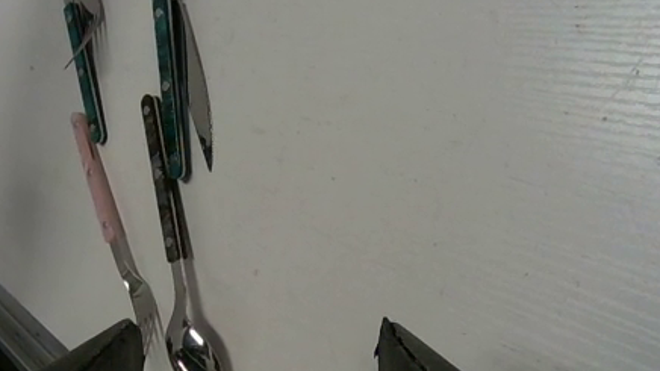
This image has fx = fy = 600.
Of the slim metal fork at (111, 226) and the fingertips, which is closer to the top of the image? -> The slim metal fork at (111, 226) is closer to the top edge than the fingertips.
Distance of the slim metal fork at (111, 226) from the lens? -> It's about 41.7 centimeters away.
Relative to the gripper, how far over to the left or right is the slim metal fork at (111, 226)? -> 11.7 centimeters left to line up with the slim metal fork at (111, 226).
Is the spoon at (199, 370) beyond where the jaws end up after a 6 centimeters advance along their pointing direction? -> Yes.
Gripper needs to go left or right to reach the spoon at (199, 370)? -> Looks like left.
